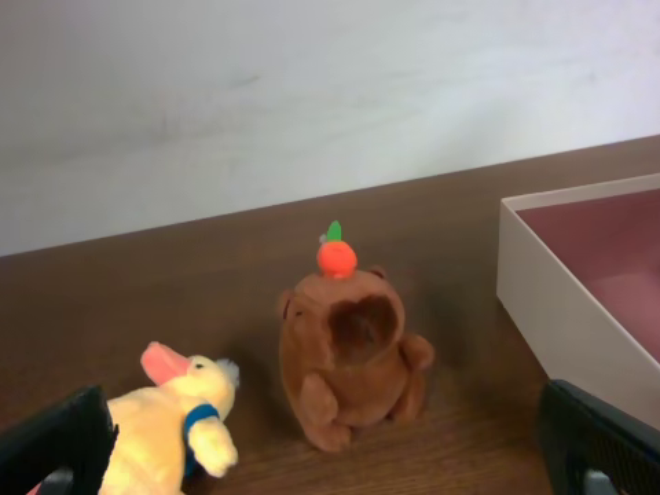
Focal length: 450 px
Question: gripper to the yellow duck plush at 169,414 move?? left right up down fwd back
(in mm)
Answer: 93 mm left, 130 mm down, 121 mm forward

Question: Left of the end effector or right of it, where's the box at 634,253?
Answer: right

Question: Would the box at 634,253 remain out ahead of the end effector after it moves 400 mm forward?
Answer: no

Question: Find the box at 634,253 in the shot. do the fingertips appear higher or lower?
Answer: lower

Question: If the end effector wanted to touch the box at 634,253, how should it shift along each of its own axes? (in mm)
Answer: 251 mm right, 91 mm down, 254 mm forward

